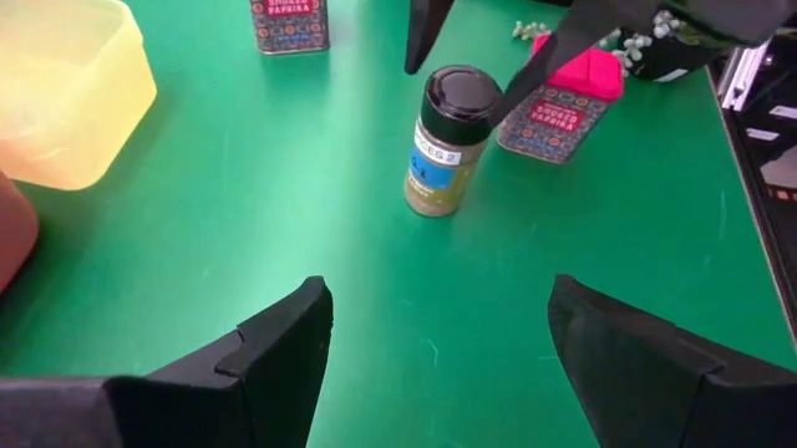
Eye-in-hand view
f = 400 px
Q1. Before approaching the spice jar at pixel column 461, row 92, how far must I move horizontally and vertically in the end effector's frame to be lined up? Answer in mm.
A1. 21 mm to the right / 50 mm up

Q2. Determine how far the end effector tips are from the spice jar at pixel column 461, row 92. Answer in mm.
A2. 142 mm

